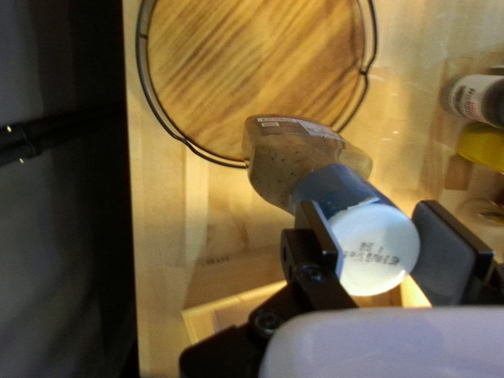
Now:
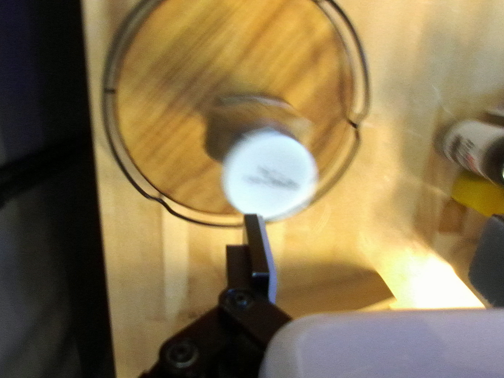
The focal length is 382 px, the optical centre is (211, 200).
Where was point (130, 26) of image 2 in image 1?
out of view
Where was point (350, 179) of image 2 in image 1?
[360, 130]
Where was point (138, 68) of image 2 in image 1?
[169, 18]
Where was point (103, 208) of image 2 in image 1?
[131, 152]
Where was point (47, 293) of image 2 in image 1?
[73, 245]
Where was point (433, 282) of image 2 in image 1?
hidden
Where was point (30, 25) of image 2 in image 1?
out of view
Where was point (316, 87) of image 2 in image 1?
[330, 38]
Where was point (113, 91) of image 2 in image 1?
[145, 36]
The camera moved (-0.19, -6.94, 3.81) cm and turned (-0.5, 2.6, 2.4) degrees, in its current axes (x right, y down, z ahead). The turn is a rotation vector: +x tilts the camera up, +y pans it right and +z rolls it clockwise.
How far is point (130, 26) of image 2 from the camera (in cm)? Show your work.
In image 1: out of view, so can't triangulate
Estimated depth ≈ 35.1 cm
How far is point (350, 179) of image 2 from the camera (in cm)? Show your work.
In image 1: (360, 130)
Lens distortion: small
With the camera's turn undone = (360, 130) rotated by (0.5, -2.6, -2.4) degrees = (338, 122)
Parallax in y = 122 - 179 = -57 px
Pixels from centre = 122 - 200 = -78 px
Depth = (focal length · move down - pixels from centre · move ahead) / parallax = (382 · (-6.94) - (-78) · 3.81) / (-57) = (-2651.08 - (-297.18)) / (-57) = -2353.9 / (-57) = 41.3 cm
